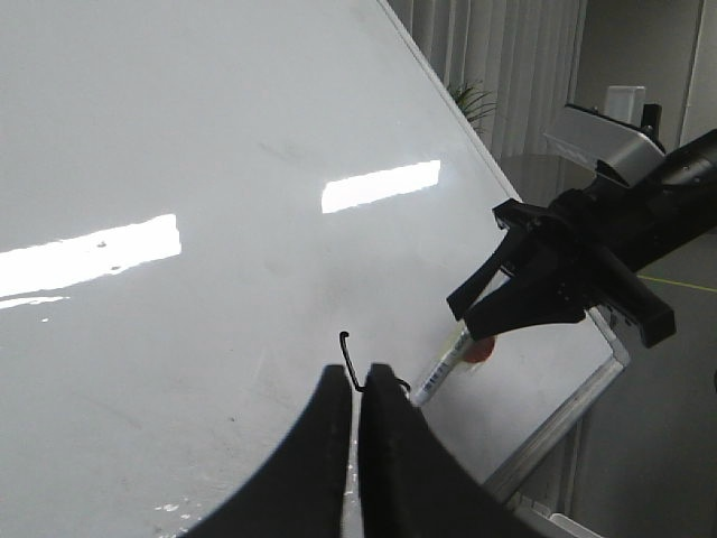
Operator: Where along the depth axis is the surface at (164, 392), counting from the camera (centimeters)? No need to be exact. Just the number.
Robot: 30
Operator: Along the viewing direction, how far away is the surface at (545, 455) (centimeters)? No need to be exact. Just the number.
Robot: 47
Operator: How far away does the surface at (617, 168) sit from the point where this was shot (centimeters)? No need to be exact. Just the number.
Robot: 29
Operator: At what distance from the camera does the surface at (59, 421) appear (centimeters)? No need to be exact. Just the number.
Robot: 26
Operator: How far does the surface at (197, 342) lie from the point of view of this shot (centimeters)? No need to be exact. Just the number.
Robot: 33
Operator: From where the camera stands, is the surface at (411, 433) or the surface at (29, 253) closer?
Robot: surface at (411, 433)
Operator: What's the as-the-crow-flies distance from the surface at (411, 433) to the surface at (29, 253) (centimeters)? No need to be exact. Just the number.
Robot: 28
